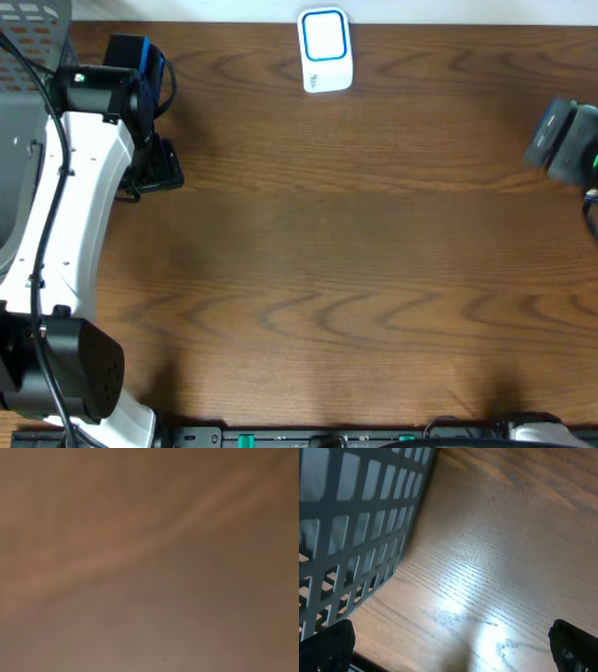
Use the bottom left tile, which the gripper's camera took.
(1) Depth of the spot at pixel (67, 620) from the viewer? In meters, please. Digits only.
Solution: 0.456
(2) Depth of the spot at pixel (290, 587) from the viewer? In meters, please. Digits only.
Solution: 0.434
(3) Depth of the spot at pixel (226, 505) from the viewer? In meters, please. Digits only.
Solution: 0.451
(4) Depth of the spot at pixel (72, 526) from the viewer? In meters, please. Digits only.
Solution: 0.467
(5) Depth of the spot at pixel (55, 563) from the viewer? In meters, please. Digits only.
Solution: 0.465
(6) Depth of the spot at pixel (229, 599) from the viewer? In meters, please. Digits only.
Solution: 0.439
